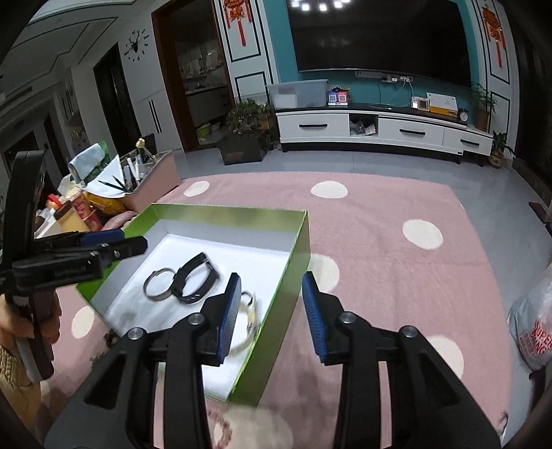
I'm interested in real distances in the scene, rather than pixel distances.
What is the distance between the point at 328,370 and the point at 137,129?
11.795 ft

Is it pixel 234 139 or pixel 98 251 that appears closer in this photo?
pixel 98 251

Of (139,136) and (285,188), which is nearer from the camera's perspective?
(285,188)

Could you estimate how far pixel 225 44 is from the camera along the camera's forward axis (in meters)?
1.509

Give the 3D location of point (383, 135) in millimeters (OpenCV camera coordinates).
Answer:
(889, -713, 1439)

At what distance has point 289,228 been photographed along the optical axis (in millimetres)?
262

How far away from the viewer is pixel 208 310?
8.7 centimetres

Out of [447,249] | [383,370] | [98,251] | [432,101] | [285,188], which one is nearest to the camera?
[98,251]

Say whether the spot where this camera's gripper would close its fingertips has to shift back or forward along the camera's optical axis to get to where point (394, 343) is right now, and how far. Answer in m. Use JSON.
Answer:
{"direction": "back", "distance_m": 0.064}

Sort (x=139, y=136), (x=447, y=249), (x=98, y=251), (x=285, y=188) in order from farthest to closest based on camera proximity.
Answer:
(x=139, y=136) → (x=285, y=188) → (x=447, y=249) → (x=98, y=251)

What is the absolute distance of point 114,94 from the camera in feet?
8.057

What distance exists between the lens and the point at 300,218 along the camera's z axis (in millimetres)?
247

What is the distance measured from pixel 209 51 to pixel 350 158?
3.581 m

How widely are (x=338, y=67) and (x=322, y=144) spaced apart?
2.430ft

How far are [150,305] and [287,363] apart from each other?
203 mm

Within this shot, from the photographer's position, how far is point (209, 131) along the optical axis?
10.322ft

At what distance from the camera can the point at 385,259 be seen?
0.252 m

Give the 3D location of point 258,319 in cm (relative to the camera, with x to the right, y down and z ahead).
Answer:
(-1.6, 10.5, 21.8)

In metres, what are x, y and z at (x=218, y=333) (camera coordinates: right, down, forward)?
(-0.021, 0.042, 0.073)

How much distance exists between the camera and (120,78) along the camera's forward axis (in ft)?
7.482

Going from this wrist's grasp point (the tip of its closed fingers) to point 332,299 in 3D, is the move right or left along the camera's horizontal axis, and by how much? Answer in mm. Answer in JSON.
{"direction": "right", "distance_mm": 27}

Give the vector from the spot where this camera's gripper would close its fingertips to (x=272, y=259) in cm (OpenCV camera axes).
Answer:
(-0.2, 1.1, 15.7)

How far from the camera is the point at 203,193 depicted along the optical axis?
49.1cm

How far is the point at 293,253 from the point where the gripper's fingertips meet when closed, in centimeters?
6.7

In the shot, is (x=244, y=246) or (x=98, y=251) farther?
(x=244, y=246)

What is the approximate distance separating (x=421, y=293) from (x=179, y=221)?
371mm

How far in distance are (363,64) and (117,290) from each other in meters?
2.063
